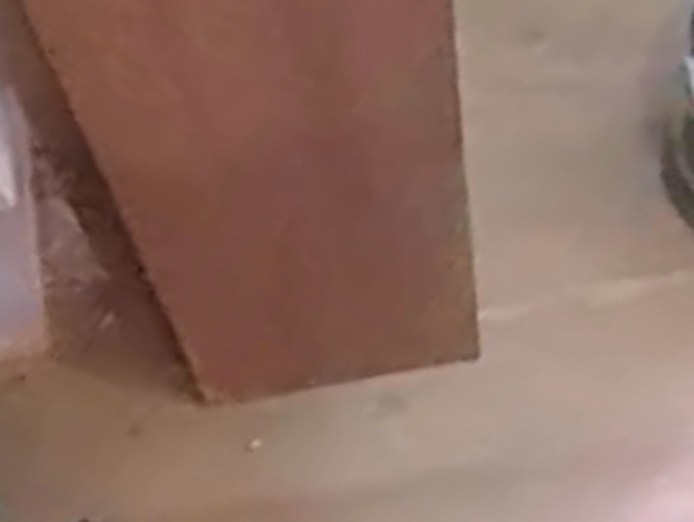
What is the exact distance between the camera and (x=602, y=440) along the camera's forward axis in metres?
1.12

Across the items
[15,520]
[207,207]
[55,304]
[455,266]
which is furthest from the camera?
[55,304]

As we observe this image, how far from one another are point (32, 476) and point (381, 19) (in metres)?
0.54

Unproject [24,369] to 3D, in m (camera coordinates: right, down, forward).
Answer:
(-0.243, 0.082, 1.159)

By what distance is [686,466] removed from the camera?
3.625 ft

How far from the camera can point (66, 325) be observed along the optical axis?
1250mm

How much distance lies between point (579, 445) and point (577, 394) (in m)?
0.04

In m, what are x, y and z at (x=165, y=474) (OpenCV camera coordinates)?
(-0.136, 0.159, 1.142)

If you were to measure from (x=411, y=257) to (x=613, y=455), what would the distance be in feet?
0.76

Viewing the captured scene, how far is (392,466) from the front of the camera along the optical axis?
1144mm

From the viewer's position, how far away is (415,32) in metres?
0.77

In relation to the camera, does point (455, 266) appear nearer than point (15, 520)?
Yes

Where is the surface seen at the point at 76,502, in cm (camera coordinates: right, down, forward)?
(-20.1, 17.9, 113.9)

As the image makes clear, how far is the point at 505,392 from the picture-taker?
1.15m

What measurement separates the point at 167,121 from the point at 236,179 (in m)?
0.07

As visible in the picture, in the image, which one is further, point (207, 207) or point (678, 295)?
point (678, 295)

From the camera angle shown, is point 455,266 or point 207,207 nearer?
point 207,207

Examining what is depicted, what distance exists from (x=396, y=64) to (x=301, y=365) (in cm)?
39.9

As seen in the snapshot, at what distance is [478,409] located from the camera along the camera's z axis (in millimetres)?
1152

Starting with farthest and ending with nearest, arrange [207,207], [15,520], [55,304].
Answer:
[55,304] > [15,520] > [207,207]

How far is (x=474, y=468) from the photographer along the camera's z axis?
1.13 metres

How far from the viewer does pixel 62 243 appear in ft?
4.04

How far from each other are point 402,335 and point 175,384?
17.8 cm
